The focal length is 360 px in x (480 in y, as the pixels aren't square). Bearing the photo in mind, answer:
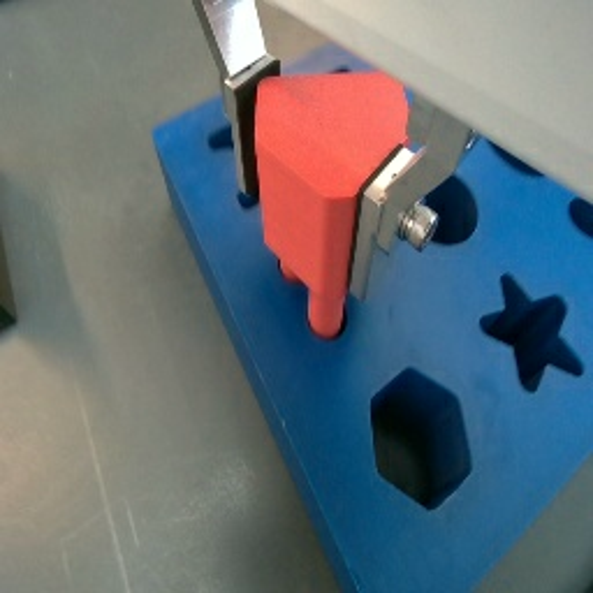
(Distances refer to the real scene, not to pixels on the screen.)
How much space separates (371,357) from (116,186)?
205 mm

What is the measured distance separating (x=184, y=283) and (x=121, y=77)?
0.570 ft

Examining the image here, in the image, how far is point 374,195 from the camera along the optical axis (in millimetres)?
104

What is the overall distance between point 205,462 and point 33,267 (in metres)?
0.151

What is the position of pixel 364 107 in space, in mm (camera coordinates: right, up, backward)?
(26, 48, -123)

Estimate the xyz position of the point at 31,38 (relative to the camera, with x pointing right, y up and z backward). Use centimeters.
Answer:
(-23.5, 17.6, -32.5)

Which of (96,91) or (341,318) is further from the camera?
(96,91)

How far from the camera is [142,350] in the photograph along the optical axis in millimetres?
210

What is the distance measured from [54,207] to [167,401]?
0.467ft

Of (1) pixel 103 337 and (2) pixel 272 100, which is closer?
(2) pixel 272 100

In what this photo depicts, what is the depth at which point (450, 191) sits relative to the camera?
0.210m

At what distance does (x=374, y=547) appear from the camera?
0.128 metres

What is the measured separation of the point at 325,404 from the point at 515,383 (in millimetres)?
83

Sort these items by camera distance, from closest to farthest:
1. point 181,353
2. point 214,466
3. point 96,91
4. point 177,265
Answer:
point 214,466 < point 181,353 < point 177,265 < point 96,91

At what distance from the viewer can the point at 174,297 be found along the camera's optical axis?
0.734 ft

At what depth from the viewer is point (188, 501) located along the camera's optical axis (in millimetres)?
179

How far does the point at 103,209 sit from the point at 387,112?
20.8 centimetres

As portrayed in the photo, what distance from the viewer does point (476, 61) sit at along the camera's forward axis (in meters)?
0.064

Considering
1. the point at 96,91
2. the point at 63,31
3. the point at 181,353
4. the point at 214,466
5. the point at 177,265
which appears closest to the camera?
the point at 214,466

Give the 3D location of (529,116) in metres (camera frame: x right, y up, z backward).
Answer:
(0.042, 0.023, -0.062)

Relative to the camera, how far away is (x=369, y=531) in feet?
0.428

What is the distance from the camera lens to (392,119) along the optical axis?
0.393ft
